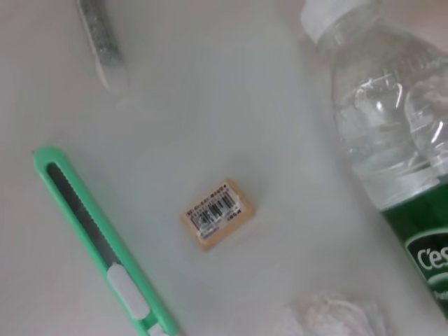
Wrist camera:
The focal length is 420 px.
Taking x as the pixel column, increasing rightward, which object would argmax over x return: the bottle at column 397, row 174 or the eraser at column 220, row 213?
The bottle

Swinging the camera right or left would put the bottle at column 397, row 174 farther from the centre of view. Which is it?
Left

